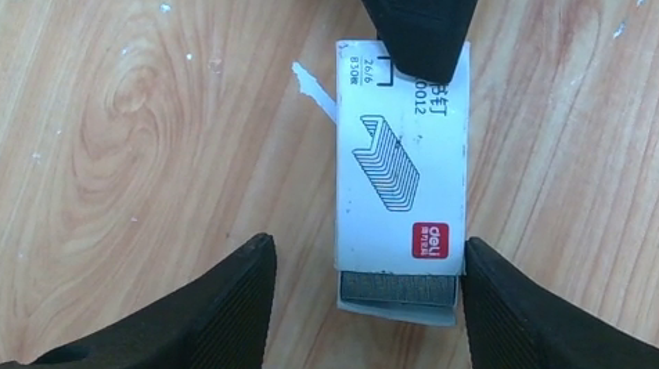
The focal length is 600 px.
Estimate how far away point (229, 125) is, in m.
0.16
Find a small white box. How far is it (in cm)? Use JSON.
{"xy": [400, 114], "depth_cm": 13.8}
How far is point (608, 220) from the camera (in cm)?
15.0
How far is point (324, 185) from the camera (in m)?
0.16
